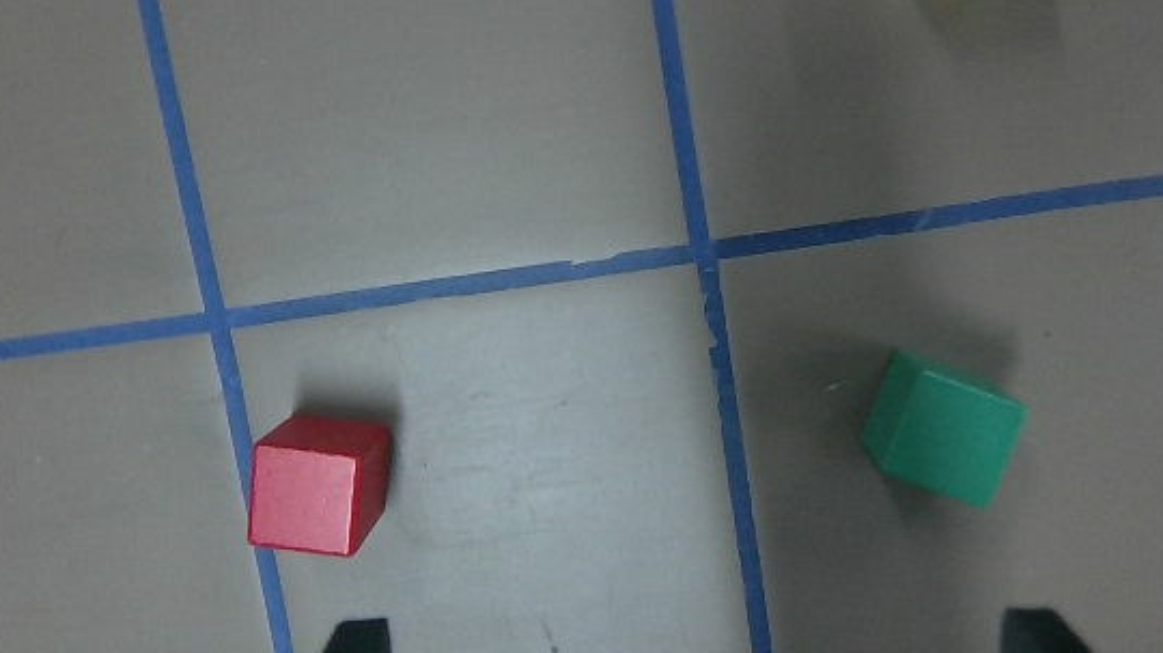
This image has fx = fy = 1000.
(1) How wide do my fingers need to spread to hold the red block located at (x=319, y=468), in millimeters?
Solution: About 64 mm.
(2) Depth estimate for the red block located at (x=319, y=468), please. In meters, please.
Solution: About 0.445 m.
